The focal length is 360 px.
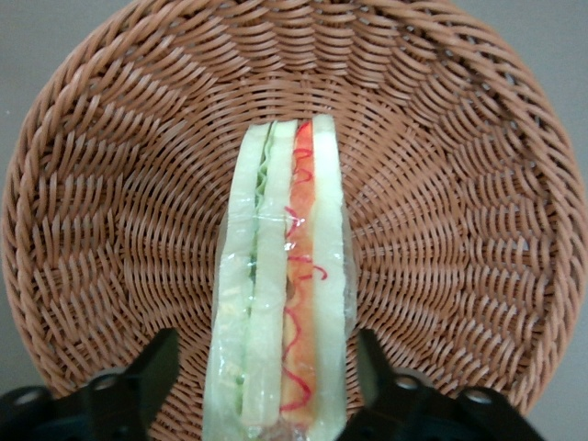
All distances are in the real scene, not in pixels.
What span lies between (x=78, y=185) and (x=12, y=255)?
1.88 inches

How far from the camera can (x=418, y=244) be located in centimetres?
21.1

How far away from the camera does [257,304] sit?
0.424 feet

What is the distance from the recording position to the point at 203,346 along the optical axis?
0.770ft

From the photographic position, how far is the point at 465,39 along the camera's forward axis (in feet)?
0.512

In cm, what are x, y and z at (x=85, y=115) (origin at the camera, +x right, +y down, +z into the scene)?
(-10.3, -5.4, 17.3)

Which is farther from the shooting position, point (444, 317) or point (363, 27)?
point (444, 317)

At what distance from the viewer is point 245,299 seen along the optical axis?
0.131 metres

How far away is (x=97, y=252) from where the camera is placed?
0.216 metres

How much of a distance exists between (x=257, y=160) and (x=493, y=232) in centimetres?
13.8

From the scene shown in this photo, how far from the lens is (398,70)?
7.06 inches

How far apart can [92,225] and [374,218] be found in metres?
0.166

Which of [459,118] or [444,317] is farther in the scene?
[444,317]

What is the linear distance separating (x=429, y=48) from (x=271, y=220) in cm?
10.6

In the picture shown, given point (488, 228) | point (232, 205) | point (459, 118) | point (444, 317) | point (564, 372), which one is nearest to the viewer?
point (232, 205)

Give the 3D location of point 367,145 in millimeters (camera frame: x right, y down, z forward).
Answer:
(40, -45, 201)

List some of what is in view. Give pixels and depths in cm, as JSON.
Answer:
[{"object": "basket weave", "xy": [441, 183], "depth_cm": 20.8}]

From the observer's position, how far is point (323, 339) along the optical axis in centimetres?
12.5
